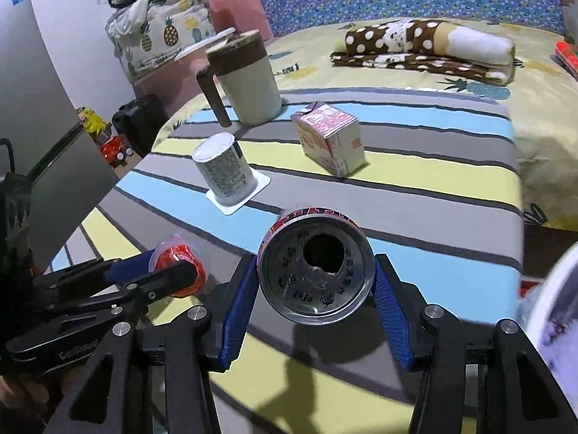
The red milk can is at a depth of 12 centimetres.
To grasp the red milk can, the gripper must open about 5 centimetres.
